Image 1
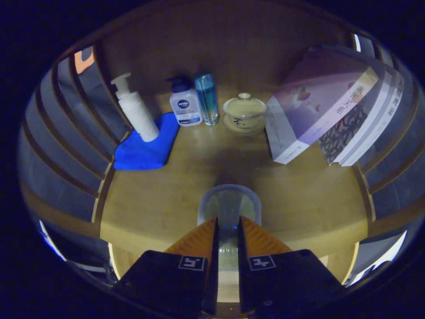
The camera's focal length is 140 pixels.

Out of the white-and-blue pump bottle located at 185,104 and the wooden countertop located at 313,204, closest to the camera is the wooden countertop.
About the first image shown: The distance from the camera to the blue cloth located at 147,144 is 28 centimetres.
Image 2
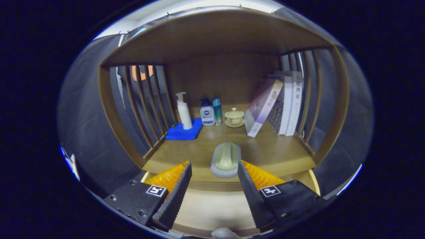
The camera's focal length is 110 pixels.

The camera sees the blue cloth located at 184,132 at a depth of 42 centimetres.
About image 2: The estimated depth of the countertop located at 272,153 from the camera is 28 centimetres.
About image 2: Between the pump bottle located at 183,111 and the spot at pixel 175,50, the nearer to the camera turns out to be the spot at pixel 175,50.
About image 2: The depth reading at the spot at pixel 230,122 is 44 centimetres.
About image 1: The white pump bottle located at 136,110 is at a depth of 23 centimetres.
